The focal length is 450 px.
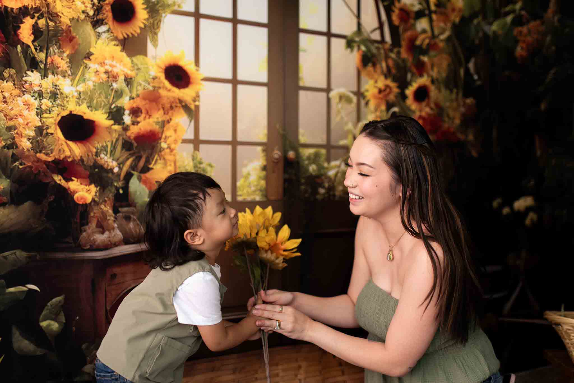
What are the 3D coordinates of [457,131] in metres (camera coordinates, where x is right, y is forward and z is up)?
(1.20, 3.12, 0.42)

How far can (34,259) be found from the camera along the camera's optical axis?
70.9 inches

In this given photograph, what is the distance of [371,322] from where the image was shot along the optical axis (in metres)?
1.32

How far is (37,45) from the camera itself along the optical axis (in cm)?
178

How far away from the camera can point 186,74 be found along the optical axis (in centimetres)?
219

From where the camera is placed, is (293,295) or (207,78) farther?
(207,78)

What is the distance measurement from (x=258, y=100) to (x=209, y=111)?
1.03 ft

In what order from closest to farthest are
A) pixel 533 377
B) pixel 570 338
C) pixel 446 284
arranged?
pixel 446 284 → pixel 570 338 → pixel 533 377

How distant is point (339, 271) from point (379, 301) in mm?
1476

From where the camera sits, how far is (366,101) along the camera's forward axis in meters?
2.93

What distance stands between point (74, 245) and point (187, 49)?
107 cm

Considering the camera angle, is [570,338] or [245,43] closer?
[570,338]

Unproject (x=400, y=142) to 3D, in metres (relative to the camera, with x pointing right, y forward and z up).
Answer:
(0.30, 1.18, 0.13)

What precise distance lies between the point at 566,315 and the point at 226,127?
5.76 ft

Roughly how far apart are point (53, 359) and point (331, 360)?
4.54 ft

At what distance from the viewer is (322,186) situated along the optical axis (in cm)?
274

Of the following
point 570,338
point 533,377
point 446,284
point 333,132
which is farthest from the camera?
point 333,132

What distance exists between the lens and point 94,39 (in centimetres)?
190

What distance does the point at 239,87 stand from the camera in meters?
2.43

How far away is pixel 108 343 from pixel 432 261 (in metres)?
0.92

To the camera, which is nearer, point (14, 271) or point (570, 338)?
point (570, 338)

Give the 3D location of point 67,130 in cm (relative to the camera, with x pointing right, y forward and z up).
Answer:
(-91, 185, 25)

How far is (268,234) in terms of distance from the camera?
51.6 inches
